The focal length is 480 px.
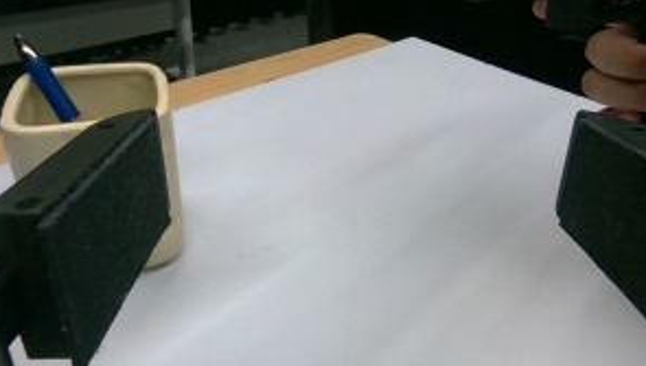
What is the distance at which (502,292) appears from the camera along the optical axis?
1.013 ft

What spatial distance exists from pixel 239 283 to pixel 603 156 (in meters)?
0.25

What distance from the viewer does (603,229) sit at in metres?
0.09

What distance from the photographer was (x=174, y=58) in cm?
217.4

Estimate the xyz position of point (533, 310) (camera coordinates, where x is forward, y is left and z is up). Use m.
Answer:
(0.298, -0.131, -0.079)

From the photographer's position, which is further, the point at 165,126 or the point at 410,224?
the point at 410,224

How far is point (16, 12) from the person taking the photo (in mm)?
1759

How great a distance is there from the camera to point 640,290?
8.1 centimetres

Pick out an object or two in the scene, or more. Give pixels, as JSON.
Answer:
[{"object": "cup", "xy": [97, 112]}]

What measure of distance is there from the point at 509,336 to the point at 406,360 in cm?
6.6

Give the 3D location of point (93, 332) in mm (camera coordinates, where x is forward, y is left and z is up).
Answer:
(75, 35, -23)

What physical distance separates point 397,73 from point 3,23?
1469mm

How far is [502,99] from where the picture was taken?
1.817 ft

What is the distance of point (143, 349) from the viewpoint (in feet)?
0.86

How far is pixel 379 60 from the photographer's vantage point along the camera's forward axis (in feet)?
2.09

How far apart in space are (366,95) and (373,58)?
4.78 inches

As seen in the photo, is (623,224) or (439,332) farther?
(439,332)

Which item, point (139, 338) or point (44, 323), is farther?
point (139, 338)
